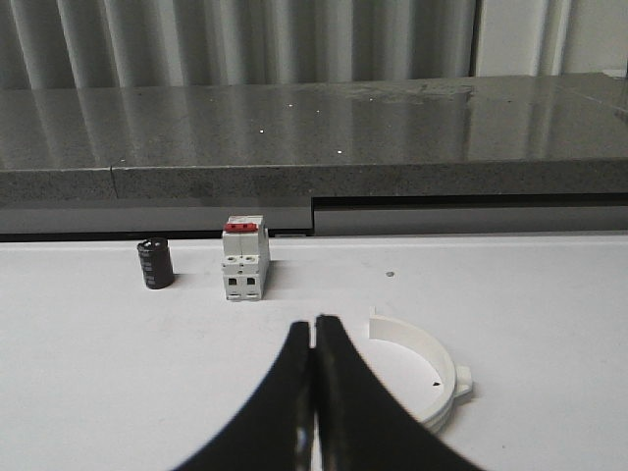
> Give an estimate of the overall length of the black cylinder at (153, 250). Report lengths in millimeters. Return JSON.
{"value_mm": 53}
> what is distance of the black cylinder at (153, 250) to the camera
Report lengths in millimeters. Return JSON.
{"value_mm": 487}
